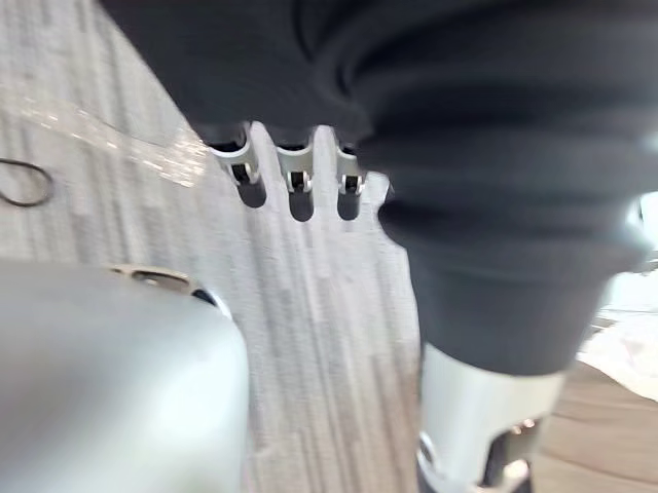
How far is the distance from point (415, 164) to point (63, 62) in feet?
2.39

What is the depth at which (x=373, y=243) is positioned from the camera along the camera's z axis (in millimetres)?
845

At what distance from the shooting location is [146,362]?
0.18m

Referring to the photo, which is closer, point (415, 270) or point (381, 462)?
point (415, 270)

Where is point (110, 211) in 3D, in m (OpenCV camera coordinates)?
(-0.389, -0.078, 0.532)

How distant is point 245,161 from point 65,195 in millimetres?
540

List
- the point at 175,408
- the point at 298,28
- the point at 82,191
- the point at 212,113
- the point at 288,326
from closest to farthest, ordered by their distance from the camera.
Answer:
the point at 298,28, the point at 212,113, the point at 175,408, the point at 82,191, the point at 288,326

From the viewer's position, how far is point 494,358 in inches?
2.68

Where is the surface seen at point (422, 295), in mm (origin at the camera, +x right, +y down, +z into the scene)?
(20, 9, 76)

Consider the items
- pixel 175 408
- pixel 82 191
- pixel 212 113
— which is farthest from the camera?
pixel 82 191

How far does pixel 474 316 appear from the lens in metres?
0.07

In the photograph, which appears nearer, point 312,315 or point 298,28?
point 298,28

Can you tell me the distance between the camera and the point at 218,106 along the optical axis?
3.56 inches

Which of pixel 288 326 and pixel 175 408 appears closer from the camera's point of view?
pixel 175 408

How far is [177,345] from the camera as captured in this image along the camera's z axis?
0.681 feet

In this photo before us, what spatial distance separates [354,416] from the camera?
2.559ft

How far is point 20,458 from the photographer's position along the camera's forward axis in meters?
0.12

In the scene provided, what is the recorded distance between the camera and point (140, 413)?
0.540 feet

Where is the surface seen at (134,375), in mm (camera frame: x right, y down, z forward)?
(-113, 66, 172)

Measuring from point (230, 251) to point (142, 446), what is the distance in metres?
0.50

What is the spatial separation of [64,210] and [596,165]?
0.66m

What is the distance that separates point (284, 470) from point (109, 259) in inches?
21.72

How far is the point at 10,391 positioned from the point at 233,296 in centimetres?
50.6
